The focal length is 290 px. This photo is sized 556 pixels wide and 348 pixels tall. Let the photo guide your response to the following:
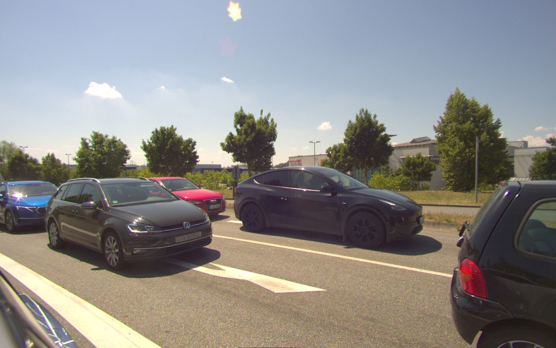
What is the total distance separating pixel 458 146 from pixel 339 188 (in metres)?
21.0

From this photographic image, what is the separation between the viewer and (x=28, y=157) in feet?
140

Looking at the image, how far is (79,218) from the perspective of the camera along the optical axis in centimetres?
516

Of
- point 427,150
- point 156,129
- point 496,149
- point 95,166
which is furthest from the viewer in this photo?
point 427,150

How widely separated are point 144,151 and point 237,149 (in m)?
15.9

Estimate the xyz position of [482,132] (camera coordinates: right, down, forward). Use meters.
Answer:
(16.21, -3.08, 22.43)

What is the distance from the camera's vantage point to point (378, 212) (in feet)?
19.6

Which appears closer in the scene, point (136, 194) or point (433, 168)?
point (136, 194)

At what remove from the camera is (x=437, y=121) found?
25.1 metres

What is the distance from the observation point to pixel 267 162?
3859 centimetres

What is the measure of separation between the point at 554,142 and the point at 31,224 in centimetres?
4615

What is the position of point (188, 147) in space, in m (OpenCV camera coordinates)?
(-11.71, -3.39, 39.49)

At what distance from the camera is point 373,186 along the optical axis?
22.6 ft

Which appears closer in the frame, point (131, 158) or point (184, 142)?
point (184, 142)

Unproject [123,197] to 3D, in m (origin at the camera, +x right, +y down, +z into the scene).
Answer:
(-3.76, 0.60, 7.22)

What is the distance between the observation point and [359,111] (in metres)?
28.9

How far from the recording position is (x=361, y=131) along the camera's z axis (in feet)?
95.2

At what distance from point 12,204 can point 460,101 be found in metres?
27.9

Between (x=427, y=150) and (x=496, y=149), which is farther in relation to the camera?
(x=427, y=150)

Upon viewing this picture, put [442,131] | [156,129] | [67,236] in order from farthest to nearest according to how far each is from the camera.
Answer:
[156,129] > [442,131] > [67,236]

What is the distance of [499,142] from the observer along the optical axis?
22.3 metres

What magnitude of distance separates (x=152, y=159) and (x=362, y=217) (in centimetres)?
3734

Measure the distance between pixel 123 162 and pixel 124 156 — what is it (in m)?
3.66
